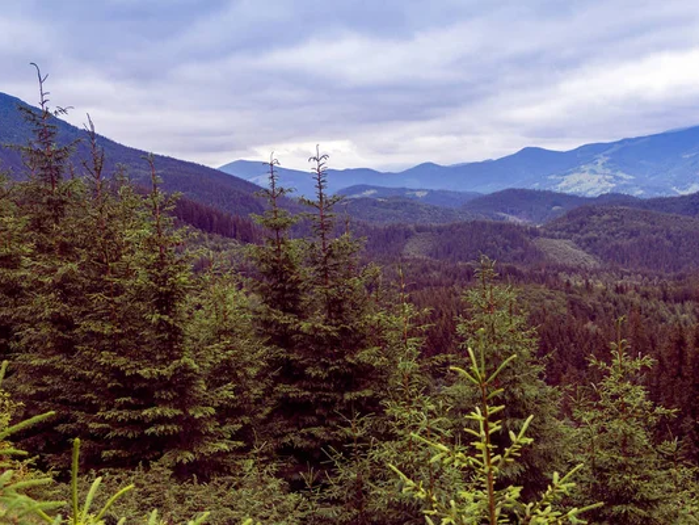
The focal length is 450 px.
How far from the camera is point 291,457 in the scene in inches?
562

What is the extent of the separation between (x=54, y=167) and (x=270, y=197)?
8.80 m

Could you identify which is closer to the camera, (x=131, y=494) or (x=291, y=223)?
(x=131, y=494)

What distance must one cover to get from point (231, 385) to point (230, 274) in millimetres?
5247

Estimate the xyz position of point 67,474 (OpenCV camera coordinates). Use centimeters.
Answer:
(-818, 614, 1302)

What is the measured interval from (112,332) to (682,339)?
44.7m

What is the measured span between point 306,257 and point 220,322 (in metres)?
3.62

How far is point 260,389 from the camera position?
1476 centimetres

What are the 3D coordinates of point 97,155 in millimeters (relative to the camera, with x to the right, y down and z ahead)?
(-8151, -3453, 14550)

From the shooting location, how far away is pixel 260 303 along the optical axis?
16674 mm

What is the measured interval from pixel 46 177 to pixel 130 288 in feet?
28.2

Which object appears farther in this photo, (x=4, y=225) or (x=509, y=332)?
(x=4, y=225)

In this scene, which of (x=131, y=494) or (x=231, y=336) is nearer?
(x=131, y=494)

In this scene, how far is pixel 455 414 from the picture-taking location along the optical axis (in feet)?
46.8

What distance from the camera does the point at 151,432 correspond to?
12.1 m

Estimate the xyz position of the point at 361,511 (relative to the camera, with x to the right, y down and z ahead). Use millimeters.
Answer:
(292, 6278, 11482)

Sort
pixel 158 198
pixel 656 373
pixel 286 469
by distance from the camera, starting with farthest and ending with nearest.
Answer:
pixel 656 373, pixel 286 469, pixel 158 198

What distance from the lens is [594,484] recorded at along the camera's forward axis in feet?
35.9

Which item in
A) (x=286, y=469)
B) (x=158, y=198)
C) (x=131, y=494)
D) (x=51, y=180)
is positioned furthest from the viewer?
(x=51, y=180)

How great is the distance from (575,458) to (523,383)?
257 centimetres

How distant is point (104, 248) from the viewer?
13.5 meters

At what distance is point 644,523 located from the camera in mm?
10718

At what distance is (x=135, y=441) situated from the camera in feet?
41.4
